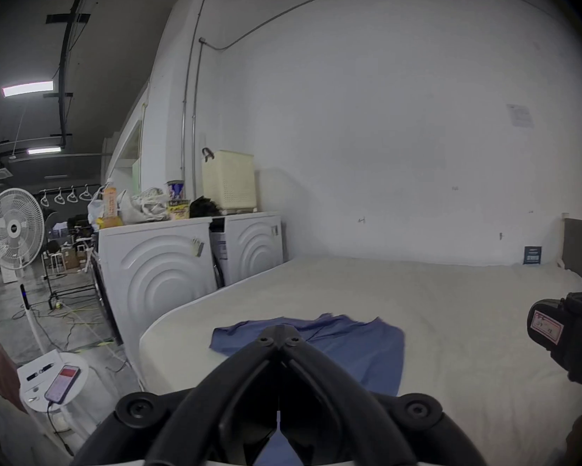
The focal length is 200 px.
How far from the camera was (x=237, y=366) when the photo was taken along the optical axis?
67 mm

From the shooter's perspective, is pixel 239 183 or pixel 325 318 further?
pixel 239 183

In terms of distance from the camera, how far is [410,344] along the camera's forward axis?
0.396 metres

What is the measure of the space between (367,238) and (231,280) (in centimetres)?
92.8

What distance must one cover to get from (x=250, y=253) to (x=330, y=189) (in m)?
0.733

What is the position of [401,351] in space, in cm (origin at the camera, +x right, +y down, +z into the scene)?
(26.6, 27.5, 37.6)

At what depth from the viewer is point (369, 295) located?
70.3cm

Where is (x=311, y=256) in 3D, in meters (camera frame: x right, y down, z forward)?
(0.143, 0.160, 1.385)

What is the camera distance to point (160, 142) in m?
1.584

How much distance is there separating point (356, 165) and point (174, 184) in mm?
1149

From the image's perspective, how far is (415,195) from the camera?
111.3 cm

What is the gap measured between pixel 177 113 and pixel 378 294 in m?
2.244

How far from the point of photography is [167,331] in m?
0.510

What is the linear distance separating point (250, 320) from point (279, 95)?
1.827 m

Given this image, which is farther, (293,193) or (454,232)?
(293,193)

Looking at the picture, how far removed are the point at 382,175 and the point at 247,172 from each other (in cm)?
102.7

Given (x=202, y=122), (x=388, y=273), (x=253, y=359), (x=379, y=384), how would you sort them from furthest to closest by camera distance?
(x=202, y=122)
(x=388, y=273)
(x=379, y=384)
(x=253, y=359)

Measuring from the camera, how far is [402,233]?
1.181 metres

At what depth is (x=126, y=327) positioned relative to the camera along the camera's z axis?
576mm

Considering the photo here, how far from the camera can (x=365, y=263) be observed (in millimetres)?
1135

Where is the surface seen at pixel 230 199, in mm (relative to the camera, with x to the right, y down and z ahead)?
(-444, -255, 1430)

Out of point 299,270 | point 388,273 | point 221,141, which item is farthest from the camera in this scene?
point 221,141

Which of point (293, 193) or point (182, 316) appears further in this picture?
point (293, 193)
